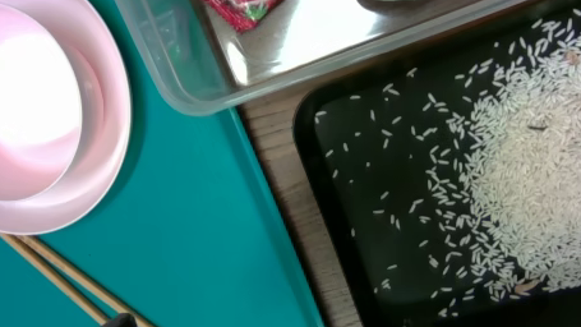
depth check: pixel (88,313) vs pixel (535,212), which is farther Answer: Given pixel (88,313) and pixel (535,212), the farther one from the lens is pixel (88,313).
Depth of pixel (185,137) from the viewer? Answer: Measured from the camera, pixel (185,137) is 0.285m away.
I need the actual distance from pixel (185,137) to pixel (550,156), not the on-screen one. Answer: Between pixel (185,137) and pixel (550,156), the distance is 0.231m.
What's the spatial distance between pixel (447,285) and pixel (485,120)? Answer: The Euclidean distance from pixel (447,285) to pixel (485,120) measures 0.111m.
